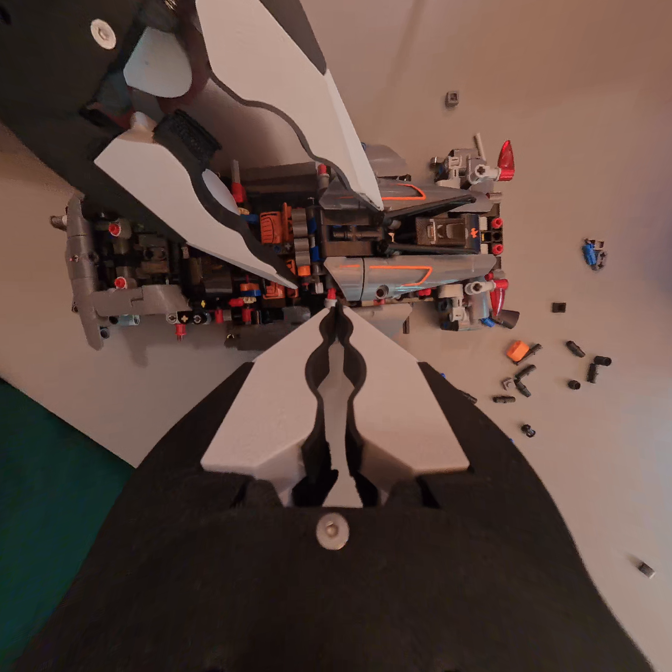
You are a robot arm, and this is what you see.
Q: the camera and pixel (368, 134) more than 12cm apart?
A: Yes
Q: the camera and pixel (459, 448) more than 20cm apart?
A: No
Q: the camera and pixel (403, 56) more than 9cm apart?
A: Yes
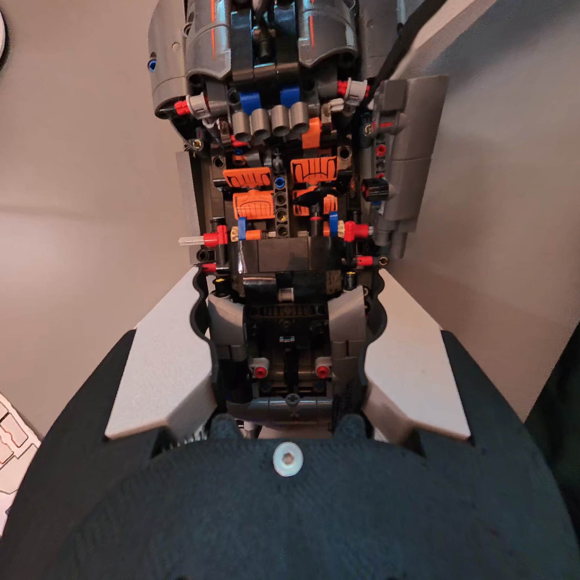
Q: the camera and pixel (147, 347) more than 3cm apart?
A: Yes
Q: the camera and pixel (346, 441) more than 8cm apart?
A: No
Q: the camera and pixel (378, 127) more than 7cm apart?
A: Yes
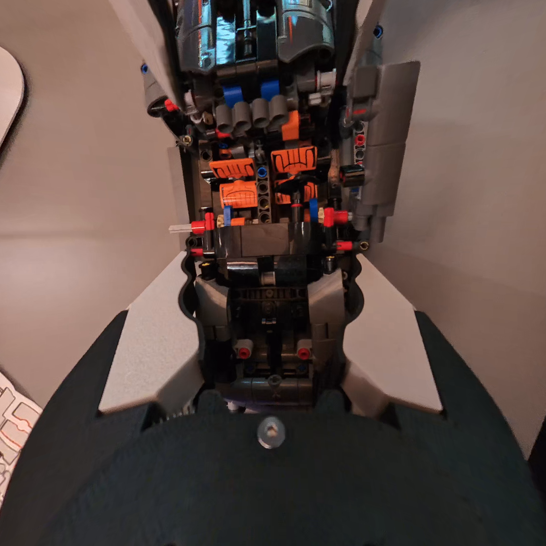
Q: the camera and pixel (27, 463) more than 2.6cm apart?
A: Yes
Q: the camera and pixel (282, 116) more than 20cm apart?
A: No
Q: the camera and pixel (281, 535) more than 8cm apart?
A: No
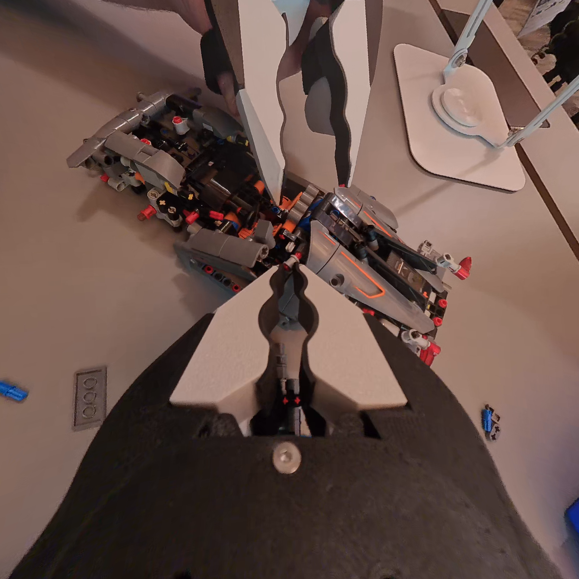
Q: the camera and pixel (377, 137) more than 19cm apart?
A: Yes
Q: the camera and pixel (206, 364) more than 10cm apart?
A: No
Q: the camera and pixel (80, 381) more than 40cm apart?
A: No
